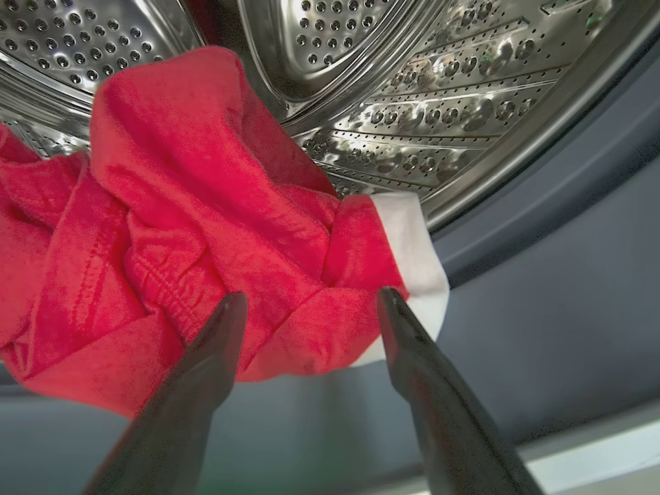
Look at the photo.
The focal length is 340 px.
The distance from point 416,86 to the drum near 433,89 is 2 cm.
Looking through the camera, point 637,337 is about 8 cm away.
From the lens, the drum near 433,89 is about 28 cm away.
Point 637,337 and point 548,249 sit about 3 cm from each other.
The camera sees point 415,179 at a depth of 27 cm.
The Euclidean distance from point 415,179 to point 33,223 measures 24 cm.
